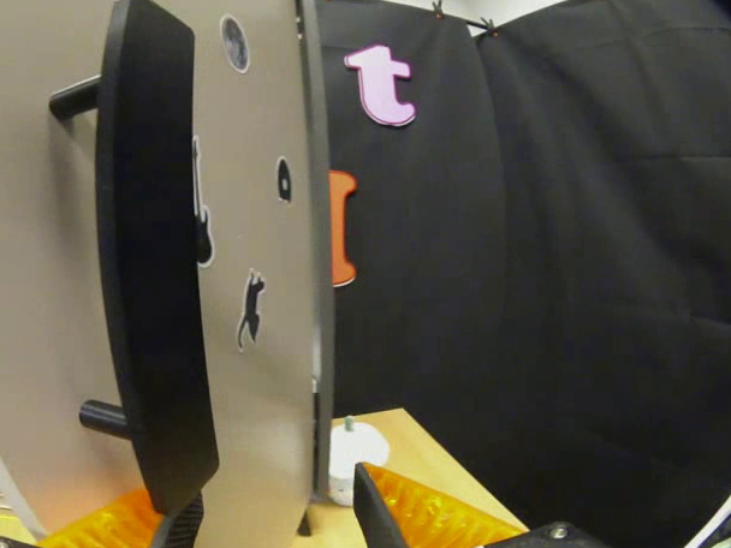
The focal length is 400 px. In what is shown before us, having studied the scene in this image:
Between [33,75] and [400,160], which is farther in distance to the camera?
[400,160]

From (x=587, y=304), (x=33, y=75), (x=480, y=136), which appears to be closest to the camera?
(x=33, y=75)

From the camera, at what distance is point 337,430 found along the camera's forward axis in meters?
0.571

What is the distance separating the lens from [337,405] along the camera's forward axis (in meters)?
0.866

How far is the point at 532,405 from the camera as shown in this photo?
897mm

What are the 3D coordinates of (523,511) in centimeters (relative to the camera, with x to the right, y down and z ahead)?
(52.5, 75.3, 84.4)

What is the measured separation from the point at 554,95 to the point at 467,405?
0.990 meters

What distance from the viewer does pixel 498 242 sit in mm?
992

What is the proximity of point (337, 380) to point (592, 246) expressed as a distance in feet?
2.325

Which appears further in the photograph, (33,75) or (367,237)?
(367,237)

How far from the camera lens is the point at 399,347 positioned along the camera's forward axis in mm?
911

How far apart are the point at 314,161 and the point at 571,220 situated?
0.735m

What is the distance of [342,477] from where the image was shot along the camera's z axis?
50.9 centimetres

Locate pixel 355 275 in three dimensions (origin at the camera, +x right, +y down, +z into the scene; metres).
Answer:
(-0.022, 0.005, 0.849)

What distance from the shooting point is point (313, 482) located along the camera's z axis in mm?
438

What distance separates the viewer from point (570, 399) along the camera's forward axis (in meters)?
0.800

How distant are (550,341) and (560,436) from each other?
279mm

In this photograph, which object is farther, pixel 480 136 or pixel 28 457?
pixel 480 136

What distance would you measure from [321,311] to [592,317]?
71.0cm

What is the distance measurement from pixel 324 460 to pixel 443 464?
1.119ft

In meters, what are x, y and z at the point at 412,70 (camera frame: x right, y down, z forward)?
(0.162, -0.613, 0.882)

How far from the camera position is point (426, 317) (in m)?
0.930

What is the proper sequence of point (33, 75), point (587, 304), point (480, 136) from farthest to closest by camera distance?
1. point (480, 136)
2. point (587, 304)
3. point (33, 75)
